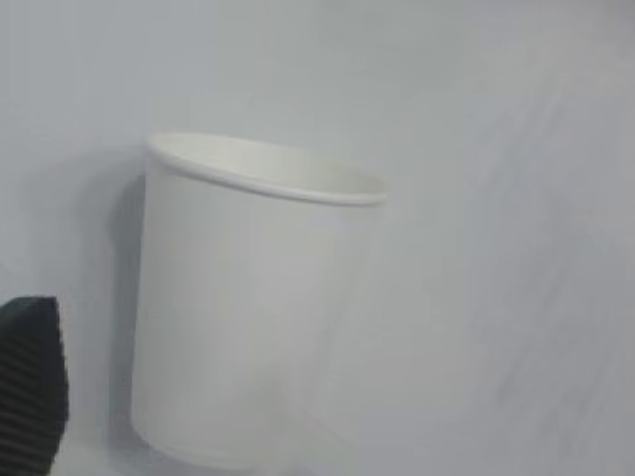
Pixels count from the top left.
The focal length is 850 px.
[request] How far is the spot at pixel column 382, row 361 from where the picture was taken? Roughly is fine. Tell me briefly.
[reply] Estimated at 0.27 m.
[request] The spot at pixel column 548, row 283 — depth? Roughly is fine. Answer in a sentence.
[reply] I'd estimate 0.26 m.
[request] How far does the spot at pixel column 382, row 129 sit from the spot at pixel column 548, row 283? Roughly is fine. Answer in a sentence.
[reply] My estimate is 0.07 m.
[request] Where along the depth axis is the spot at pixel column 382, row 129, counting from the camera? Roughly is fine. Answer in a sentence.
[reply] It's about 0.26 m away.
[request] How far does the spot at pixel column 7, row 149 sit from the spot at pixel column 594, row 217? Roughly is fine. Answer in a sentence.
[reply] I get 0.18 m.
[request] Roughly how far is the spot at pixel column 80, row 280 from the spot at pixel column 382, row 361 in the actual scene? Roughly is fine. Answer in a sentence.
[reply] They're about 0.10 m apart.
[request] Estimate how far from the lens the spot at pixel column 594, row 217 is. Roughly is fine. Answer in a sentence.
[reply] The depth is 0.26 m.
